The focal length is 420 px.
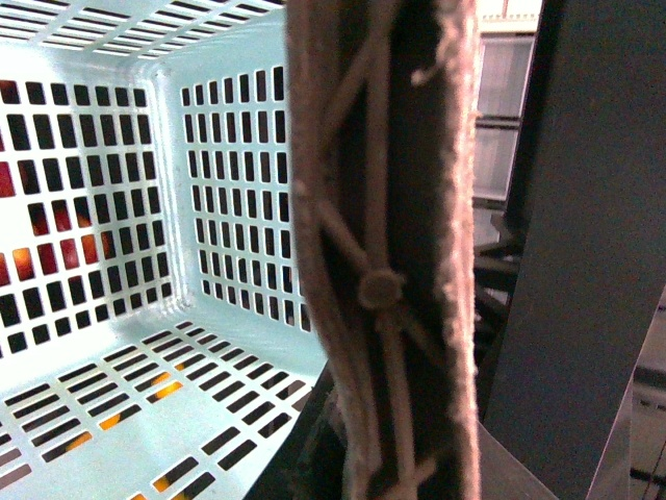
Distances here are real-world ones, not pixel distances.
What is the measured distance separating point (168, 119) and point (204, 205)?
7.2 centimetres

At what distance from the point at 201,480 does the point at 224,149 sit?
0.218m

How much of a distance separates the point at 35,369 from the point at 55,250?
0.278 feet

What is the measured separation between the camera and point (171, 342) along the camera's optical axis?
1.089ft

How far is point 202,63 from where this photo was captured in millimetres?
289

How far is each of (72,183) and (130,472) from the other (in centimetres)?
19.2

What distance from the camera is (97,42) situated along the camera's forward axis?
24.8 centimetres

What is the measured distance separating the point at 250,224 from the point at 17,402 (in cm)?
19.4

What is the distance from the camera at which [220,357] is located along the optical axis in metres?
0.315

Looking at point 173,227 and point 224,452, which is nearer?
point 224,452

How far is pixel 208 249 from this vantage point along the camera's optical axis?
1.140ft

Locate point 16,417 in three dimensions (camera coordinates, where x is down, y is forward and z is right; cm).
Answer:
(10.2, 26.0, -20.0)

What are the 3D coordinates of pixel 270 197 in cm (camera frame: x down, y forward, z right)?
(-4.2, 30.0, -4.5)

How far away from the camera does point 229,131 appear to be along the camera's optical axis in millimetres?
301

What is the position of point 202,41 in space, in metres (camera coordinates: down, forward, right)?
(-0.136, 0.263, -0.083)

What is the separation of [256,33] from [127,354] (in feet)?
0.806

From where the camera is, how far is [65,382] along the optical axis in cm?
28.6

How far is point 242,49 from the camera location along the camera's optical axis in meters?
0.270

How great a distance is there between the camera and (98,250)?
1.013 ft
